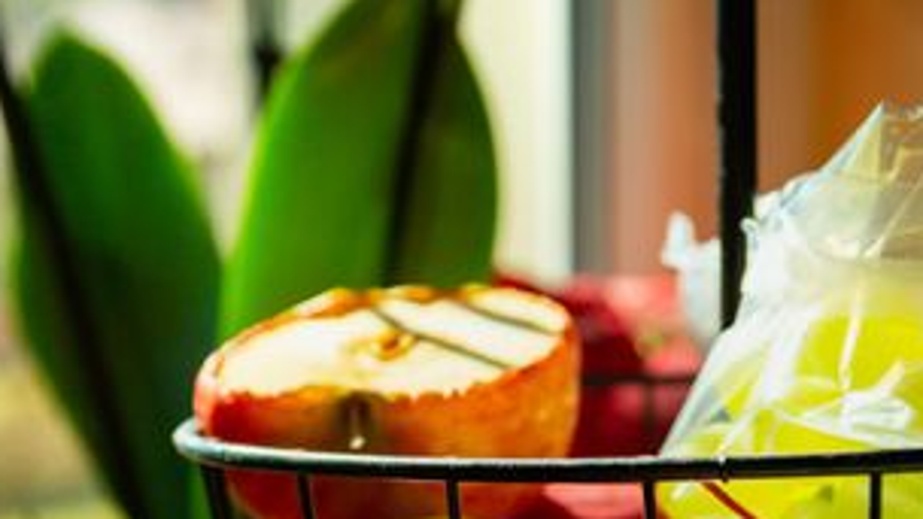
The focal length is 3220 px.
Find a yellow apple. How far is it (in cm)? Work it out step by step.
Pixel: (393, 402)
Opposite edges: (207, 432), (578, 368)
Size in the image = sqrt((578 - 207)^2 + (432 - 368)^2) = 376 px
Real size ≈ 7.7 cm
Distance from the camera = focal length * real size / size in the image = 3220 * 7.7 / 376 = 65.9 cm
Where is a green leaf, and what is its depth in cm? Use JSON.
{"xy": [122, 289], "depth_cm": 89.9}
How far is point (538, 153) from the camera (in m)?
1.217
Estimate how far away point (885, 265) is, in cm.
63.8
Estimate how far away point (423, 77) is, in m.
0.868
